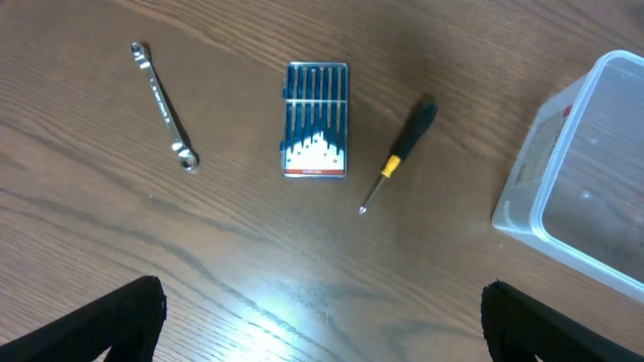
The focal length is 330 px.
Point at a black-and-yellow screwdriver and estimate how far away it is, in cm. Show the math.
Position in the image: (417, 127)
Opposite edges: (359, 213), (434, 101)
Size in pixels = √((434 − 359)² + (213 − 101)²) = 135 px
True size ≈ 15.5 cm
Distance from the camera = focal length × true size / size in pixels = 330 × 15.5 / 135 = 37.9 cm
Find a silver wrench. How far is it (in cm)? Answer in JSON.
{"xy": [188, 161], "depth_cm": 36.8}
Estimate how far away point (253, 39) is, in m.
0.392
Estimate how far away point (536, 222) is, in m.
0.264
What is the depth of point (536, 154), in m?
0.322
